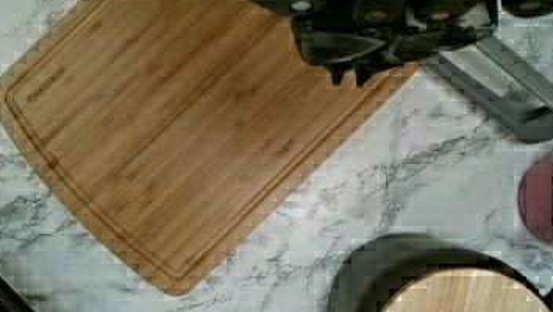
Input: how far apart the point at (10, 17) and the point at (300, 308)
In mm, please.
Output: 428 mm
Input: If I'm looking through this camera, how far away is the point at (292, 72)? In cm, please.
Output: 49.2 cm
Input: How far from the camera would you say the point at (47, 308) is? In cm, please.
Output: 48.3 cm
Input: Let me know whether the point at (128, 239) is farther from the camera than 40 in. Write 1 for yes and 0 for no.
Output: 0
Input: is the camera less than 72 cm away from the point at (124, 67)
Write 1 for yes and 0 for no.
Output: 1
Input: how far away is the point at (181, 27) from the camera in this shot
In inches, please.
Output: 19.6 in
